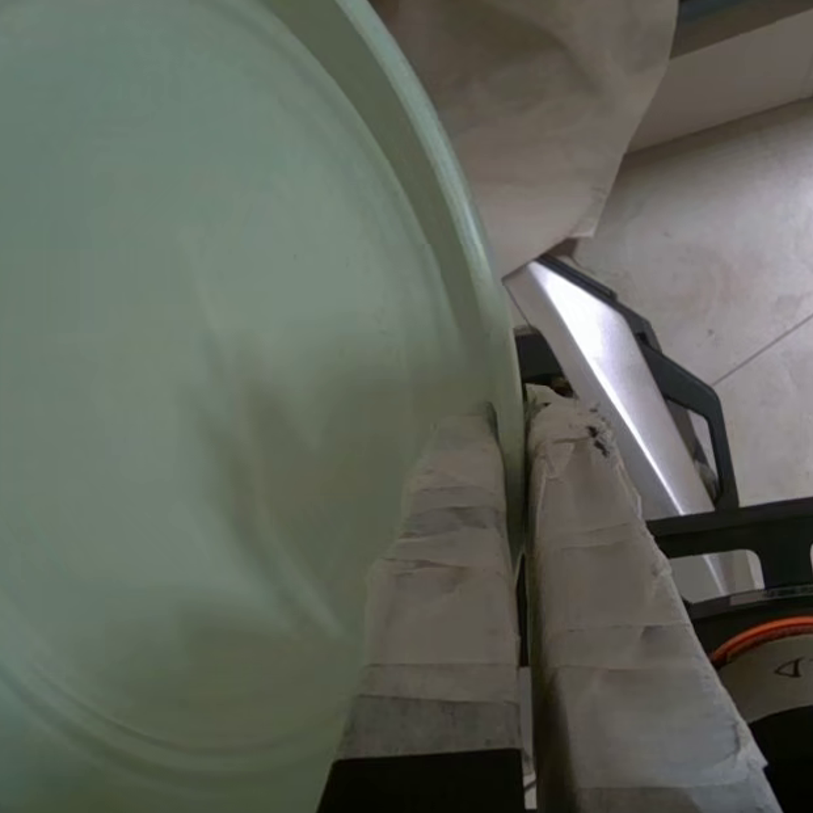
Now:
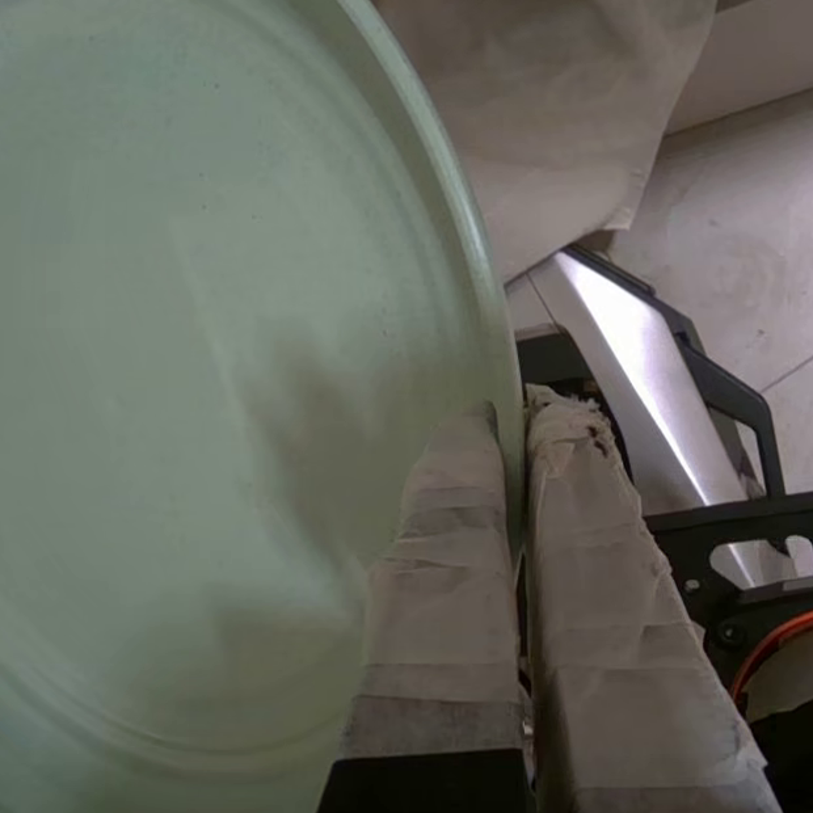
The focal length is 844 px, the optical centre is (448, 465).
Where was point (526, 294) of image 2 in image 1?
[502, 300]
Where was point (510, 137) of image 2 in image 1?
[493, 163]
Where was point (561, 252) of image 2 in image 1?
[535, 260]
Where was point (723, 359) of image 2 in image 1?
[677, 356]
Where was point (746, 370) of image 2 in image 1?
[698, 366]
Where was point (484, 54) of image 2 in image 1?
[473, 93]
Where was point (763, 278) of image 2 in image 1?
[711, 283]
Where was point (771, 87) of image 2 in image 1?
[717, 113]
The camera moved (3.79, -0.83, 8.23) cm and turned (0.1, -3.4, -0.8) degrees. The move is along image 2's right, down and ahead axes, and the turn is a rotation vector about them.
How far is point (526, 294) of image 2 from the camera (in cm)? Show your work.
Same point in image 1: (502, 300)
Lens distortion: small
Without the rotation = (502, 300) rotated by (-0.1, 3.4, 0.8) degrees = (555, 302)
Disparity in x = 555 - 526 = 29 px
Pixels from centre = 555 - 448 = 107 px
Depth = (focal length × move right - pixels from centre × move ahead) / disparity = (844 × 3.79 - 107 × 8.23) / 29 = (3198.76 - 880.61) / 29 = 2318.15 / 29 = 79.9 cm
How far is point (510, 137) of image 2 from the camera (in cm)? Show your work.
Same point in image 1: (493, 163)
Lens distortion: small
Without the rotation = (493, 163) rotated by (-0.1, 3.4, 0.8) degrees = (548, 164)
Disparity in x = 548 - 510 = 38 px
Pixels from centre = 548 - 448 = 100 px
Depth = (focal length × move right - pixels from centre × move ahead) / disparity = (844 × 3.79 - 100 × 8.23) / 38 = (3198.76 - 823) / 38 = 2375.76 / 38 = 62.5 cm
